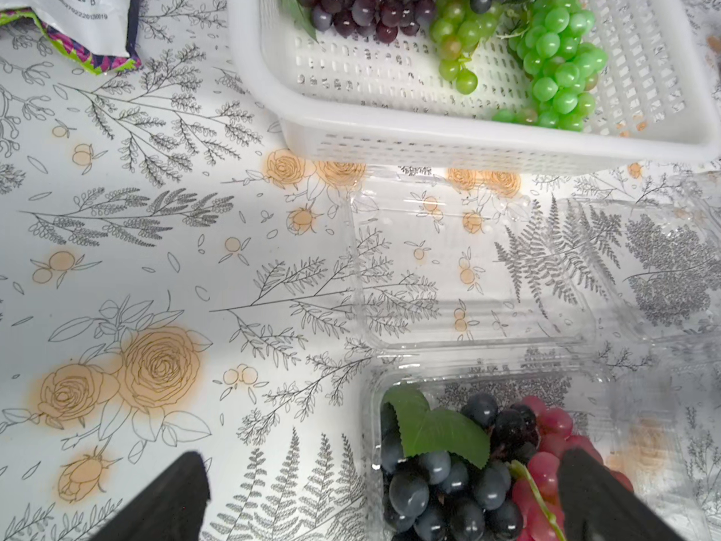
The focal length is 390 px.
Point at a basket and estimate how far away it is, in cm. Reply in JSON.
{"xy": [373, 83], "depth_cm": 31.8}
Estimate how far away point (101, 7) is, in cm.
23.6
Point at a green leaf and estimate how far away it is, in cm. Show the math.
Position in the image: (434, 429)
Edge pixels: (395, 412), (485, 464)
Size in pixels = sqrt((485 - 395)**2 + (464 - 412)**2) = 104 px
True size ~ 5.3 cm
Distance from the camera = focal length * true size / size in pixels = 390 * 5.3 / 104 = 19.9 cm
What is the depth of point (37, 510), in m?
0.185
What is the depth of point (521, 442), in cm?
22.9
